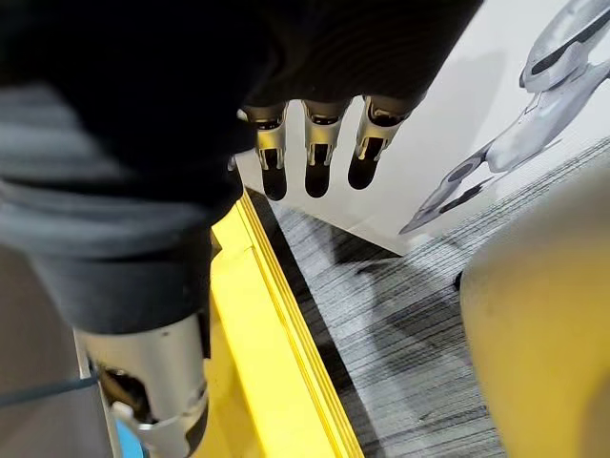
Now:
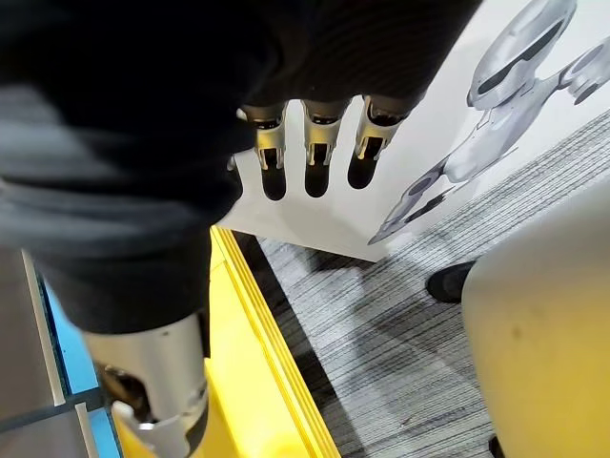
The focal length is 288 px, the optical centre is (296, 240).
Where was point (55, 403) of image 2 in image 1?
[81, 375]
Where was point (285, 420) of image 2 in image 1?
[307, 405]
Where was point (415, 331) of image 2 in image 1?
[439, 327]
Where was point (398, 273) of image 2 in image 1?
[425, 268]
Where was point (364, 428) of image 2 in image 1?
[380, 421]
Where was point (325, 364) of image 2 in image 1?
[344, 355]
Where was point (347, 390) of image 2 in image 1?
[365, 382]
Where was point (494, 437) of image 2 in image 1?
hidden
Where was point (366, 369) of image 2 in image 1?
[386, 363]
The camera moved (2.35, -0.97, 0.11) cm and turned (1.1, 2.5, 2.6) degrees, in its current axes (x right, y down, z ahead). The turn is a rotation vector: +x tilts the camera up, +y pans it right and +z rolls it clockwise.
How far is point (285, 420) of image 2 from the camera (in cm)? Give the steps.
In image 1: (307, 405)
Lens distortion: small
Corrected for the turn = (307, 405) rotated by (-1.1, -2.5, -2.6) degrees = (302, 412)
Disparity in x = 302 - 285 = 17 px
Pixels from centre = 302 - 296 = 6 px
Depth = (focal length × move right - pixels from centre × move ahead) / disparity = (288 × 2.35 - 6 × 0.11) / 17 = (676.8 - 0.66) / 17 = 676.14 / 17 = 39.8 cm
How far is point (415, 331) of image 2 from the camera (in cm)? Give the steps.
In image 1: (439, 327)
Lens distortion: small
Corrected for the turn = (439, 327) rotated by (-1.1, -2.5, -2.6) degrees = (428, 325)
Disparity in x = 428 - 415 = 13 px
Pixels from centre = 428 - 296 = 132 px
Depth = (focal length × move right - pixels from centre × move ahead) / disparity = (288 × 2.35 - 132 × 0.11) / 13 = (676.8 - 14.52) / 13 = 662.28 / 13 = 50.9 cm
